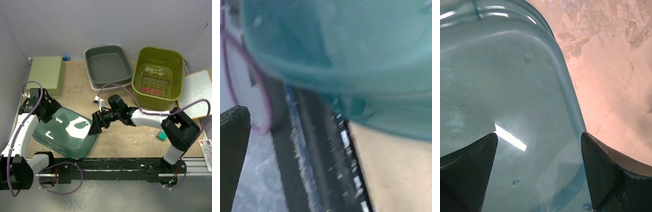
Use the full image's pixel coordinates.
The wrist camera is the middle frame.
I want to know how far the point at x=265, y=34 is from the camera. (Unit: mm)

Maybe 330 mm.

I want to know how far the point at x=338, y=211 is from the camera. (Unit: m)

About 0.310 m.

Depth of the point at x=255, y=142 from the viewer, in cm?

41.2 cm.

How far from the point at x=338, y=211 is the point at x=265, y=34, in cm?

They're about 17.1 cm apart.

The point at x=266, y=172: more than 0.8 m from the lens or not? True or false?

false

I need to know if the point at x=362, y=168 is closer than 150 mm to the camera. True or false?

false

